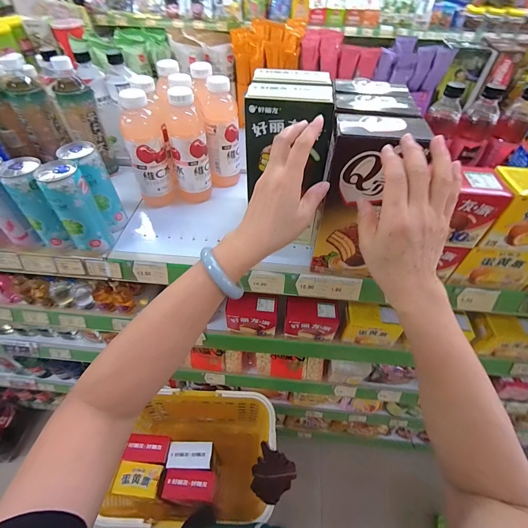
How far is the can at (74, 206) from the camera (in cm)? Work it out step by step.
Opposite edges: (49, 162), (104, 252)
Actual size ≈ 16.5 cm
Size in pixels = √((104 − 49)² + (252 − 162)²) = 105 px
Focal length ≈ 300 px
Distance = focal length × actual size ÷ size in pixels = 300 × 16.5 ÷ 105 = 47.1 cm
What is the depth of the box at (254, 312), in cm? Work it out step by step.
Opposite edges: (225, 314), (277, 314)
Actual size ≈ 11.4 cm
Size in pixels = 277 − 225 = 52 px
Distance = focal length × actual size ÷ size in pixels = 300 × 11.4 ÷ 52 = 65.8 cm
